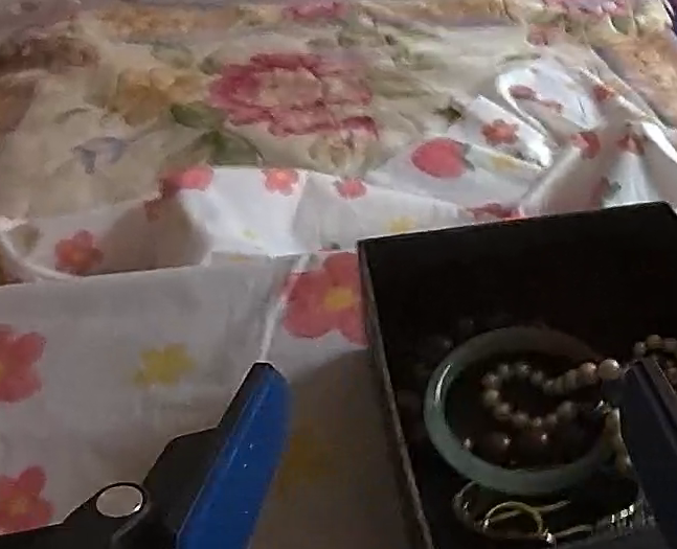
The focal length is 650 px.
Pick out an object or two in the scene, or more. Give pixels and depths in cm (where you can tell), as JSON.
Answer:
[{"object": "pale green bangle", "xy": [453, 448]}, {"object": "flowered quilt", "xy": [299, 83], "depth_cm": 99.5}, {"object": "black open box", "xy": [666, 229], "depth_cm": 23.0}]

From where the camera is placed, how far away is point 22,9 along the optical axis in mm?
1743

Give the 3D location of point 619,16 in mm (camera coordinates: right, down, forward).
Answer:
(533, -498, 1085)

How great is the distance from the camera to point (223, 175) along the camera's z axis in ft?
2.220

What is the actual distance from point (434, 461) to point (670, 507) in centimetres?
14.5

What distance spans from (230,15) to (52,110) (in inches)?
17.54

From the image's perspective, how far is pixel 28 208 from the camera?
2.425 ft

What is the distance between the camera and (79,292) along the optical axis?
306mm

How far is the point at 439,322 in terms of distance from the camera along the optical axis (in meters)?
0.253

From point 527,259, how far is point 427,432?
76 mm

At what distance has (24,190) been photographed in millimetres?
767

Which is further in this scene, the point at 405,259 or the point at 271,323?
the point at 271,323

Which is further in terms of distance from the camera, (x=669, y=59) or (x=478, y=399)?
(x=669, y=59)

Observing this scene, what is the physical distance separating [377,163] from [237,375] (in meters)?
0.591

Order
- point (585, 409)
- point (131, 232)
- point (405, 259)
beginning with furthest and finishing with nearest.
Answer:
1. point (131, 232)
2. point (405, 259)
3. point (585, 409)

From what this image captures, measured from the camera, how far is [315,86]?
989 mm

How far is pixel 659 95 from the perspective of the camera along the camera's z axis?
90.6 cm

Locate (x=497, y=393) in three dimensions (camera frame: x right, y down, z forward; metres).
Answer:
(0.060, 0.046, 0.239)
